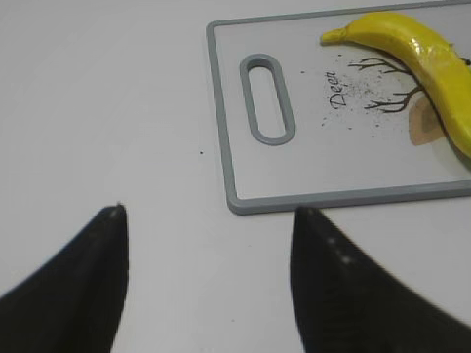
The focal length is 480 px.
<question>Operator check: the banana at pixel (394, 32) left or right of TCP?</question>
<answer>Right.</answer>
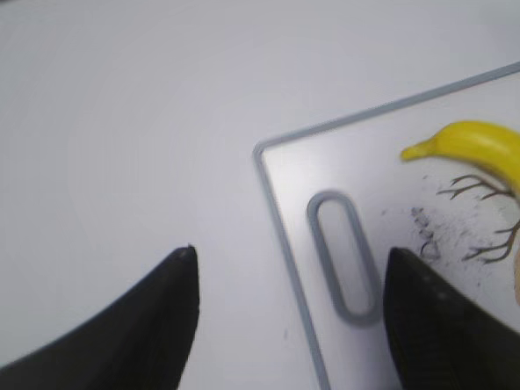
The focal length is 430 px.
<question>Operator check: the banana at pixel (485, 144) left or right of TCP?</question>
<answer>Right.</answer>
